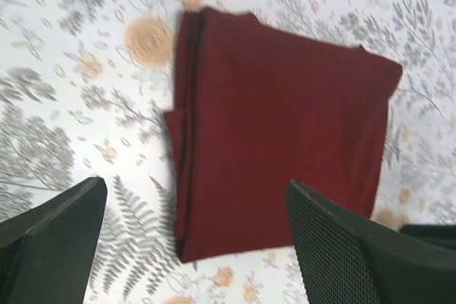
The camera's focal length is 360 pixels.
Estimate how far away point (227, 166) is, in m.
0.309
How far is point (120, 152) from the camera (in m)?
0.283
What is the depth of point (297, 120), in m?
0.352
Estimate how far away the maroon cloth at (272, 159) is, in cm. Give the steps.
Actual span ~ 20.2 cm
Endpoints: (257, 248), (293, 36)
Span in pixels = sqrt((293 - 257)**2 + (248 - 36)**2) = 215 px
Depth = focal length * actual span / span in pixels = 360 * 20.2 / 215 = 33.8 cm
